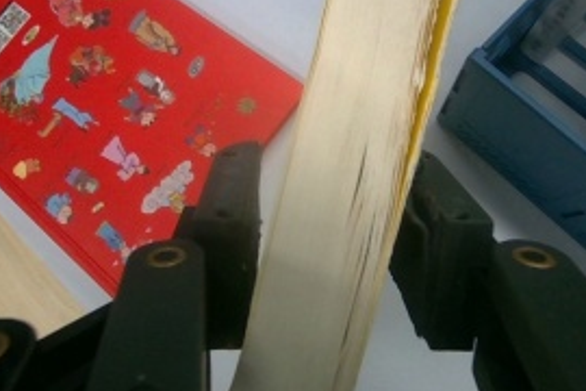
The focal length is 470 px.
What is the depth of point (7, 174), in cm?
31.7
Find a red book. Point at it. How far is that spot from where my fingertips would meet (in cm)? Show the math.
Where the fingertips would meet: pixel (314, 175), depth ≈ 11.2 cm
Red book: pixel (90, 87), depth ≈ 32.0 cm
Forward = object depth - fingertip depth = 32.0 - 11.2 = 20.8 cm
Right of the fingertips ≈ -13.6 cm
Down from the fingertips ≈ -4.7 cm
Straight-line distance = sqrt(forward^2 + right^2 + down^2) = sqrt(20.8^2 + (-13.6)^2 + (-4.7)^2) = 25.3 cm
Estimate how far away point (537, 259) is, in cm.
7.0
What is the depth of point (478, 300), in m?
0.07
